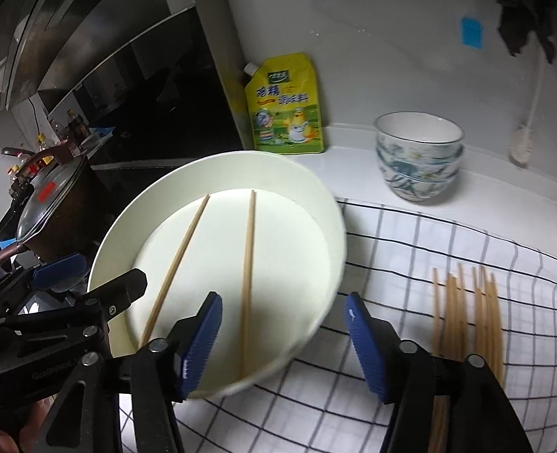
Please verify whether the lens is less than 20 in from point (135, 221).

Yes

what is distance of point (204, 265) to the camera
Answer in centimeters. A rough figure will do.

I'd say 27 cm.

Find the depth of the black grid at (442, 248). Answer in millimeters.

Depth: 239 mm.

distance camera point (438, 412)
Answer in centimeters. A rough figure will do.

Roughly 14 cm.

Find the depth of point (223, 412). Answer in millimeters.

About 182 mm.

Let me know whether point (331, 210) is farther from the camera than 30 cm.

No

